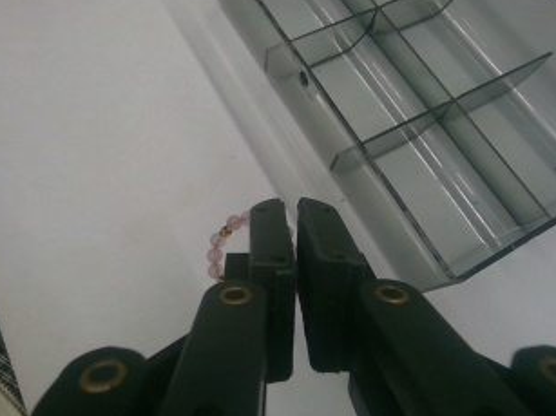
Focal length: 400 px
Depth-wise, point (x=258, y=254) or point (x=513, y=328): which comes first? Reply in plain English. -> Of point (x=258, y=254) and point (x=513, y=328), nearest the camera position is point (x=258, y=254).
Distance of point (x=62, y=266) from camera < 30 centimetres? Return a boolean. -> True
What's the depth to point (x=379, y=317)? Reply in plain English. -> Point (x=379, y=317) is at a depth of 6.3 centimetres.
